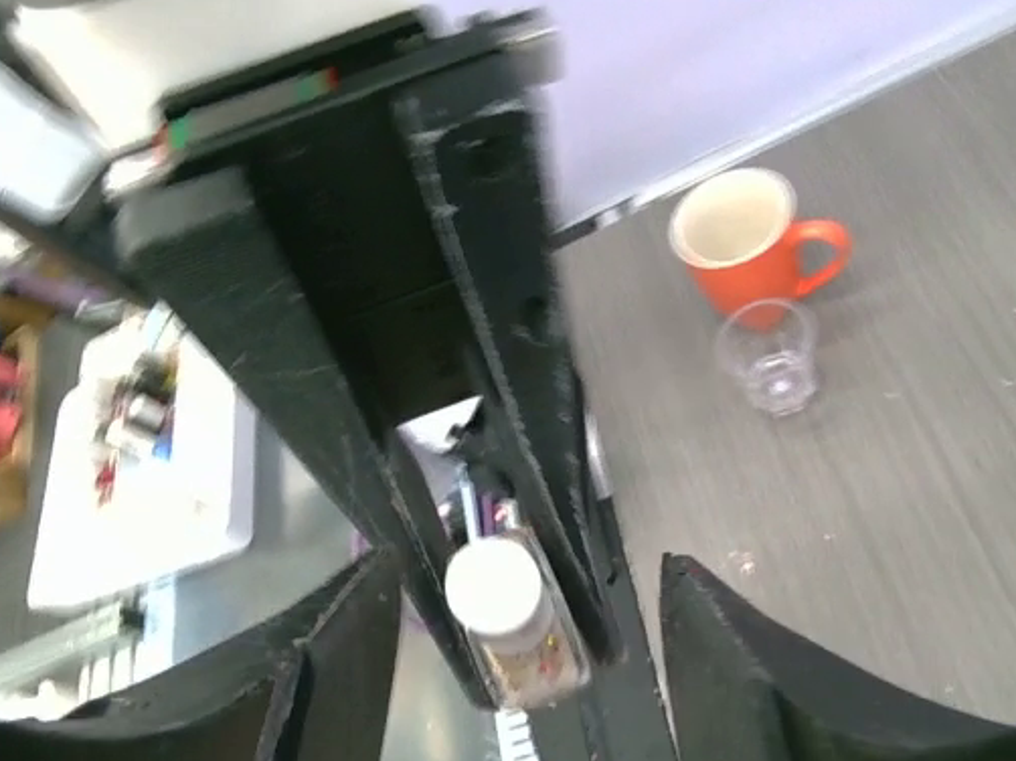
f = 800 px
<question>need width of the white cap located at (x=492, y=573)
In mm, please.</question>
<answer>About 16 mm.</answer>
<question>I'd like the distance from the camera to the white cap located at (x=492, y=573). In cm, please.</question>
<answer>About 12.8 cm.</answer>
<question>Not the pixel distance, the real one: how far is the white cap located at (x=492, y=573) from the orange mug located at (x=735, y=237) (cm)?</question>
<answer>About 51.4 cm.</answer>
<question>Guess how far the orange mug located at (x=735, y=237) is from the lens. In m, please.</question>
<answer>About 0.582 m.</answer>
